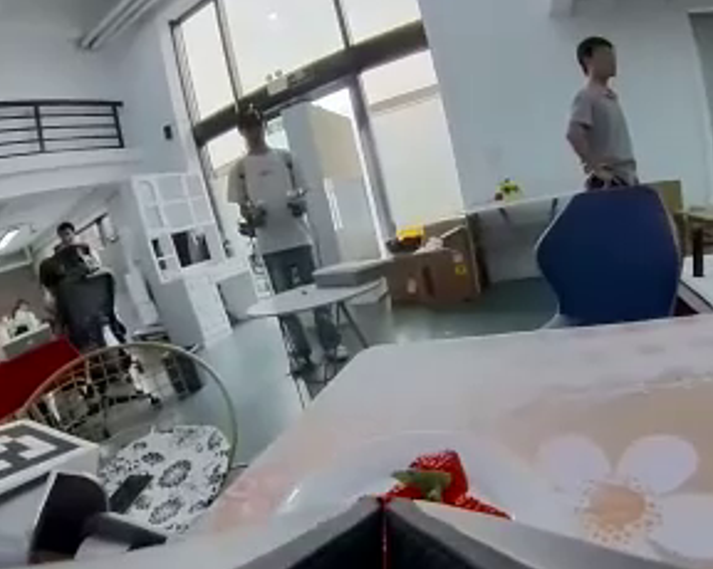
Q: which is nearer, the spot at pixel [347, 186] or the strawberries at pixel [432, 481]
A: the strawberries at pixel [432, 481]
Q: From where the camera stands, is the spot at pixel [147, 308] or the spot at pixel [132, 129] closer?
A: the spot at pixel [147, 308]
Q: Say how much deeper the spot at pixel [110, 23] sits than the spot at pixel [612, 38].
A: 186cm
Q: How far is the spot at pixel [194, 273] from me, looking through this camera?
A: 362cm
